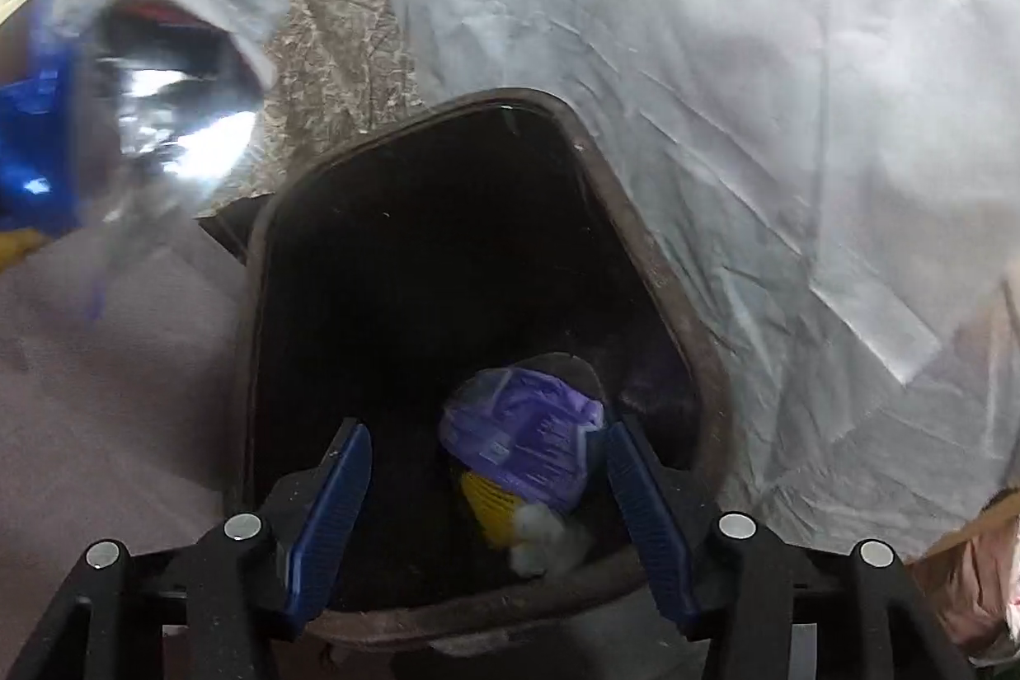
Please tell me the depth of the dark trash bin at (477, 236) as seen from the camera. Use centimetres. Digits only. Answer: 39.6
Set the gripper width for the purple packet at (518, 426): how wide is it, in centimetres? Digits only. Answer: 11.0
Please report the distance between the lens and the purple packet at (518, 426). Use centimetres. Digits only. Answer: 45.3
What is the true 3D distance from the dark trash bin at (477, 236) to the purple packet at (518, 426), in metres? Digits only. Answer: 0.178
